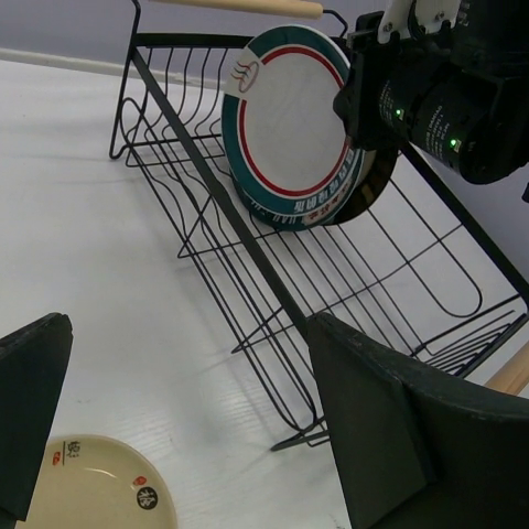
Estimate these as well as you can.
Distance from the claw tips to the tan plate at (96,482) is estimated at 257mm.
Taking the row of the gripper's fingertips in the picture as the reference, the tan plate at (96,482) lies below it.
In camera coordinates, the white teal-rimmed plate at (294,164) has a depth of 508mm.
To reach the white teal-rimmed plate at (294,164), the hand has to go right.
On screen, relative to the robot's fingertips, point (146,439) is lower.
